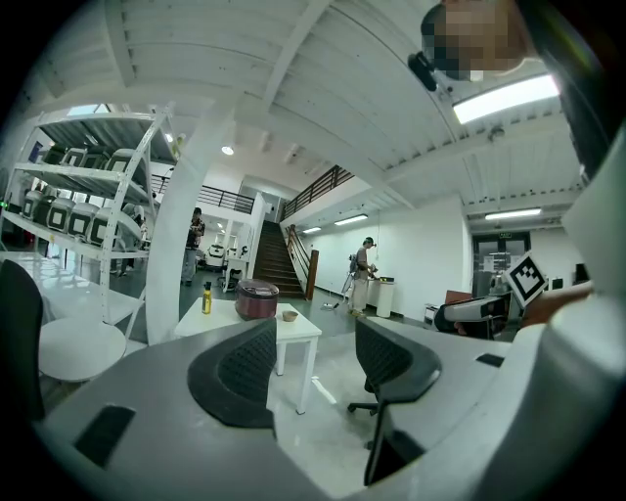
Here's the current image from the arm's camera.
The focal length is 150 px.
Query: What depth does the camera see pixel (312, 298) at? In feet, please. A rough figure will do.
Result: 12 ft
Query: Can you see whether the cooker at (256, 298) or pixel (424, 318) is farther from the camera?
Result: pixel (424, 318)
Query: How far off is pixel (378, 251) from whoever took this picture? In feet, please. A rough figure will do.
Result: 12 ft
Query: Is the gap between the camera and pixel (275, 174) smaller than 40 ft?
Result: yes
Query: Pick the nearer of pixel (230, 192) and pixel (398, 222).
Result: pixel (398, 222)
